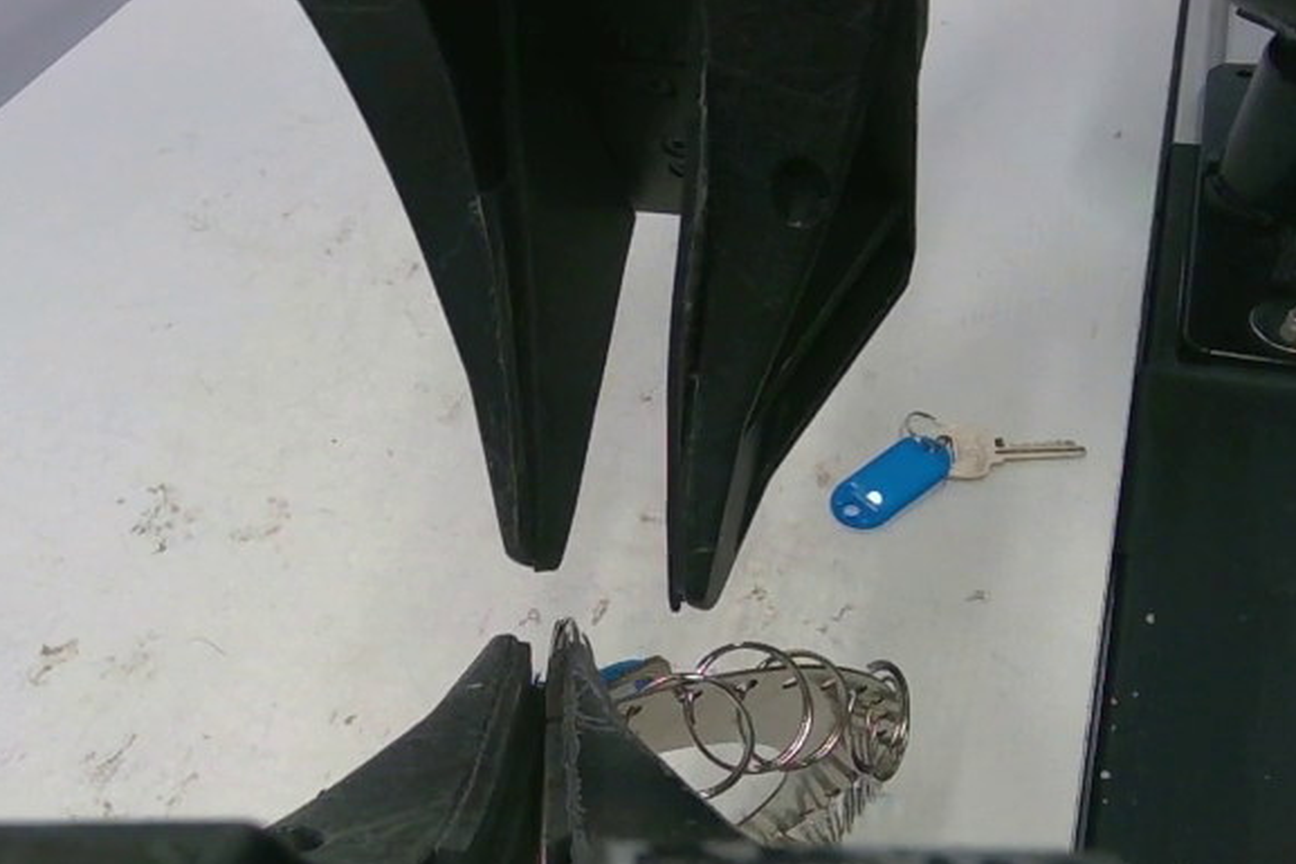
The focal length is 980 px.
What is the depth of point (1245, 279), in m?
0.372
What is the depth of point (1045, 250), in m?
0.409
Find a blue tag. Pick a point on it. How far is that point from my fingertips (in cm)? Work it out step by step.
Where the fingertips would meet: pixel (543, 658), depth ≈ 14.9 cm
Blue tag: pixel (908, 470), depth ≈ 34.6 cm
Forward = object depth - fingertip depth = 34.6 - 14.9 = 19.7 cm
Right of the fingertips ≈ 12.4 cm
Down from the fingertips ≈ -4.5 cm
Distance = √(forward² + right² + down²) = √(19.7² + 12.4² + (-4.5)²) = 23.7 cm
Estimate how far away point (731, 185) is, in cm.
13.1
